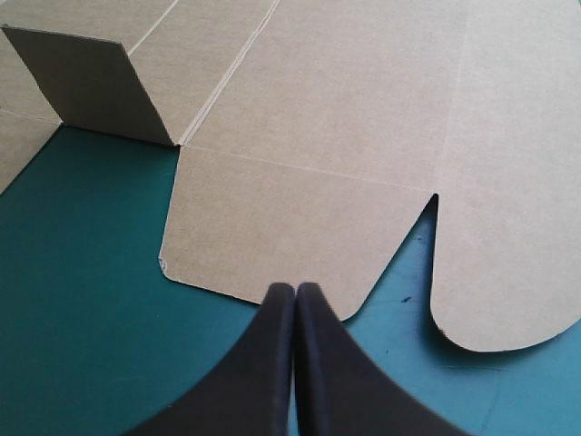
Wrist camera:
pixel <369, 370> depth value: 7.9 cm.
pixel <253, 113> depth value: 34.5 cm.
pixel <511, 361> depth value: 22.6 cm.
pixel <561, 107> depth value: 33.9 cm.
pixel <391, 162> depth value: 31.3 cm.
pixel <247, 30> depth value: 41.1 cm.
